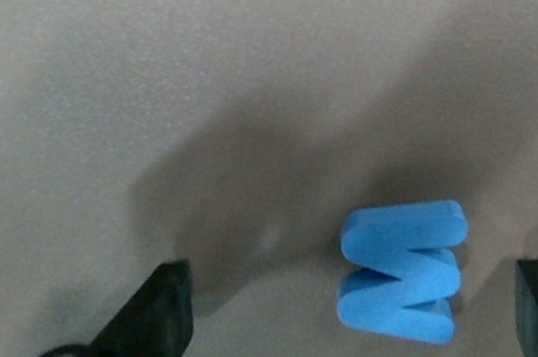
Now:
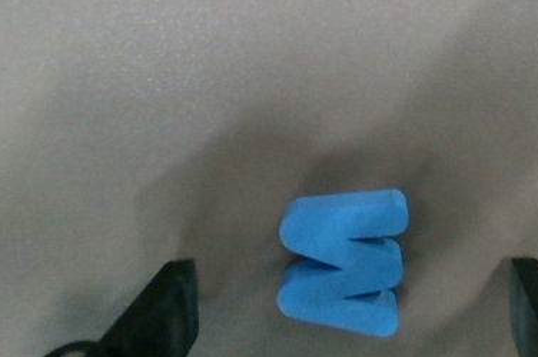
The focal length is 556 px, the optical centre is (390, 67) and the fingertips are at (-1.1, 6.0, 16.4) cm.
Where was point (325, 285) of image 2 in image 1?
[384, 296]
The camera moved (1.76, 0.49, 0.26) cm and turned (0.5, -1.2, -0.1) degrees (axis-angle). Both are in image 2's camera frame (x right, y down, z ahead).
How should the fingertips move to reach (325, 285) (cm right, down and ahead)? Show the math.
In image 1: (384, 296)
Lens distortion: small
Without the rotation = (384, 296) rotated by (-0.5, 1.2, 0.1) degrees = (395, 302)
Shift in x = 395 - 325 = 70 px
Pixels from centre = 395 - 390 = 5 px
Depth = (focal length * move right - pixels from centre * move ahead) / shift = (556 * 1.76 - 5 * 0.26) / 70 = (978.56 - 1.3) / 70 = 977.26 / 70 = 14.0 cm
Right of the camera = (x - centre x) * depth / focal length = (325 - 390) * 14.0 / 556 = -1.6 cm
Down from the camera = (y - centre y) * depth / focal length = (285 - 67) * 14.0 / 556 = 5.5 cm
From the fingertips = (right, down, depth) - fingertips = (-1.6, 5.5, 14.0) - (-1.1, 6.0, 16.4) = (-0.5, -0.5, -2.4) cm
Between the fingers? yes
